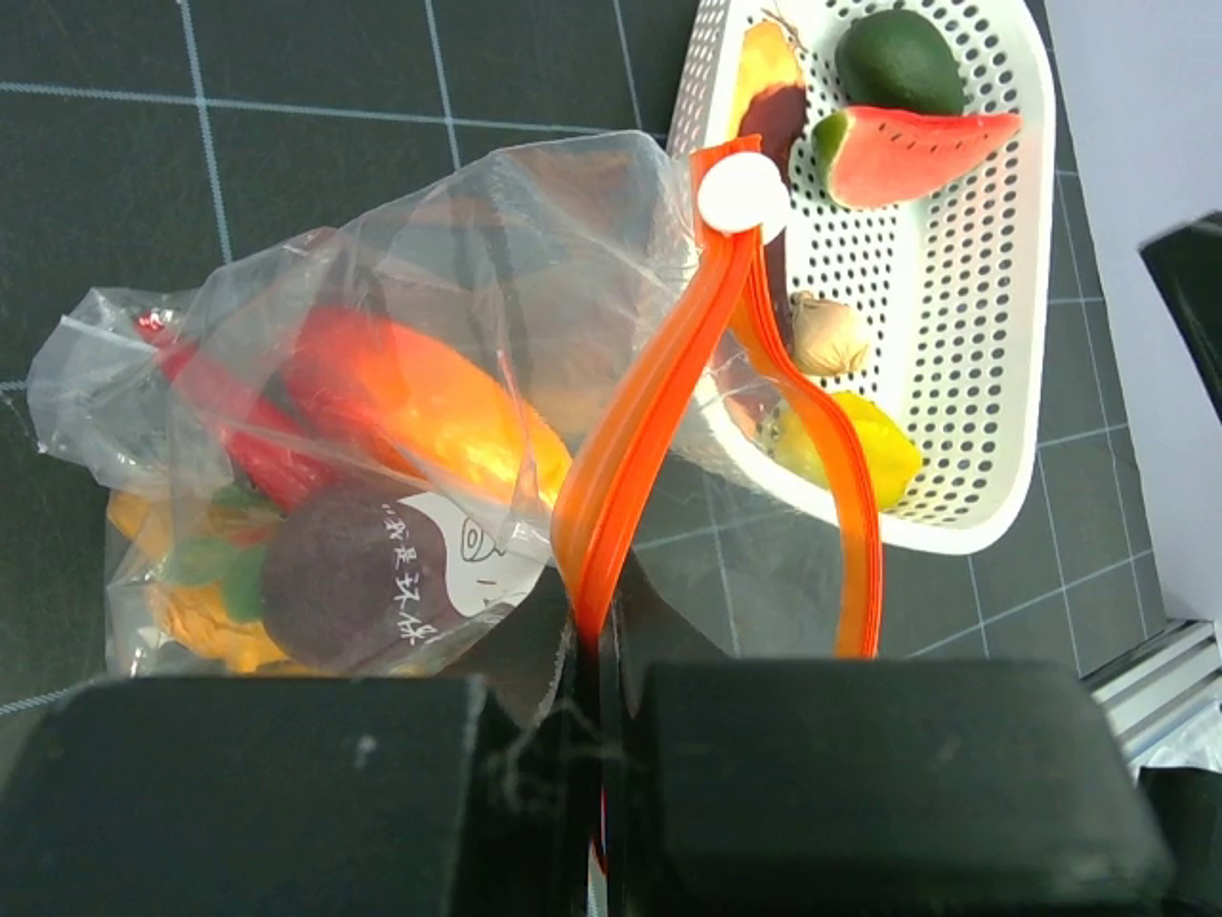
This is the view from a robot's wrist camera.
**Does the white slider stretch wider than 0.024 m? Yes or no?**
No.

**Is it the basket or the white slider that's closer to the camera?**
The white slider.

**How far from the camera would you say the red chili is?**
Approximately 0.240 m.

